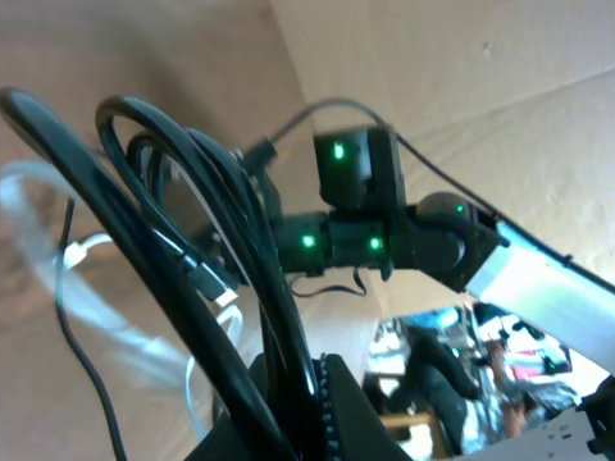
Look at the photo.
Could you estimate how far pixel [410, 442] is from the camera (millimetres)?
Approximately 2091 mm.
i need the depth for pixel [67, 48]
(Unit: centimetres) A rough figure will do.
Approximately 36 cm.
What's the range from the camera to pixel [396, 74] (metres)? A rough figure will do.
Approximately 0.84 m.
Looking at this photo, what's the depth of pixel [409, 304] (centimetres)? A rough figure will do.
Approximately 101 cm.
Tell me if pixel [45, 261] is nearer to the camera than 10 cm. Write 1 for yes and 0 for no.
0
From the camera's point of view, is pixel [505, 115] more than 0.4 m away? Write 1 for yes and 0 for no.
1
